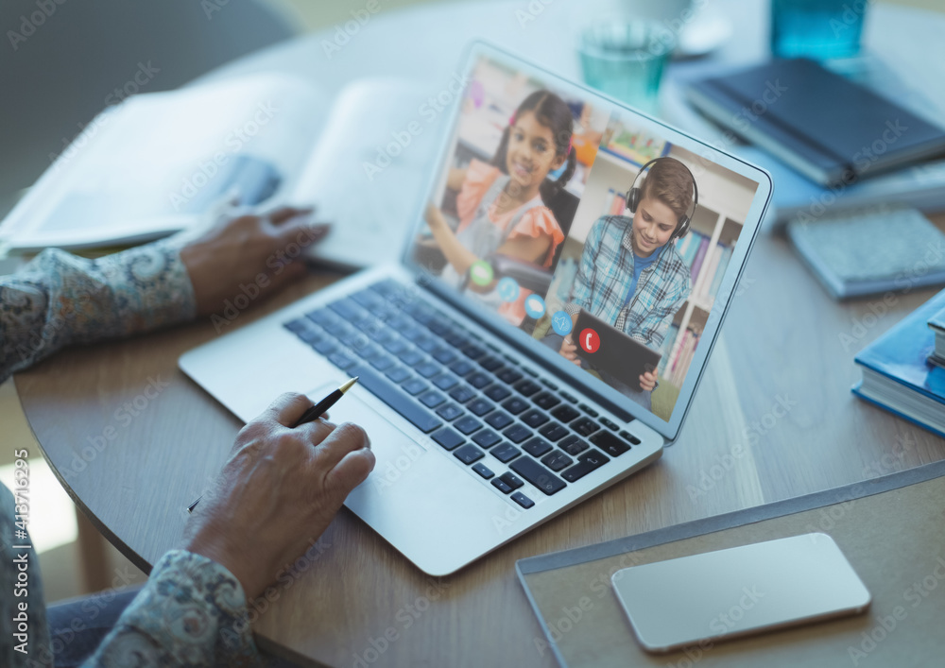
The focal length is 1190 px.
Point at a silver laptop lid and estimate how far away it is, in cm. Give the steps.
Pixel: (584, 229)
Edges: (454, 118), (714, 339)
Span in the image = √((714 - 454)² + (339 - 118)²) = 341 px
Real span ≈ 23.1 cm
Distance from the camera = focal length · real span / span in the image = 1190 · 23.1 / 341 = 80.6 cm
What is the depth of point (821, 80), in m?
1.074
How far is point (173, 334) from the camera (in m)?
0.908
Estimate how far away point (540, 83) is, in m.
0.835
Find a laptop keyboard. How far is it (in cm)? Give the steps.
Pixel: (463, 390)
Edges: (318, 308), (599, 467)
Span in the image = √((599 - 318)² + (467 - 308)²) = 323 px
Real span ≈ 22.1 cm
Distance from the camera = focal length · real span / span in the image = 1190 · 22.1 / 323 = 81.4 cm
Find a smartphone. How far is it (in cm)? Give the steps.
Pixel: (738, 591)
Edges: (623, 607), (857, 576)
Span in the image = √((857 - 623)² + (607 - 576)²) = 236 px
Real span ≈ 13.3 cm
Distance from the camera = focal length · real span / span in the image = 1190 · 13.3 / 236 = 67.1 cm
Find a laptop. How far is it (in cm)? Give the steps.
Pixel: (477, 340)
Edges: (350, 496), (709, 146)
Span in the image = √((709 - 350)² + (496 - 146)²) = 501 px
Real span ≈ 33.8 cm
Distance from the camera = focal length · real span / span in the image = 1190 · 33.8 / 501 = 80.3 cm
